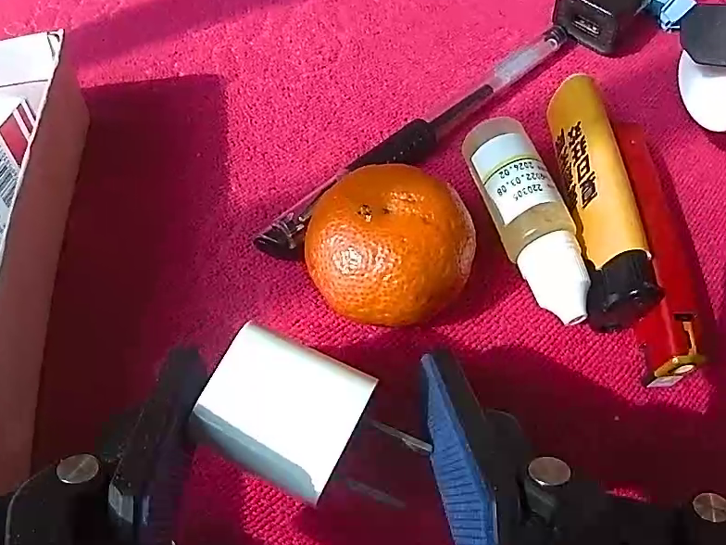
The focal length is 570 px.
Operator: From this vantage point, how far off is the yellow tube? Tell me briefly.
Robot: Its depth is about 0.132 m.
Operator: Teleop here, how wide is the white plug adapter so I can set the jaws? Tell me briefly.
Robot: Just about 0.027 m.
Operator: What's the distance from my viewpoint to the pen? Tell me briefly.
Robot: About 0.169 m.
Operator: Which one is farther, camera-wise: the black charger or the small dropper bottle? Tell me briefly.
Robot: The more distant is the black charger.
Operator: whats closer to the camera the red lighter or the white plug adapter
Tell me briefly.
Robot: Pretty sure it's the white plug adapter.
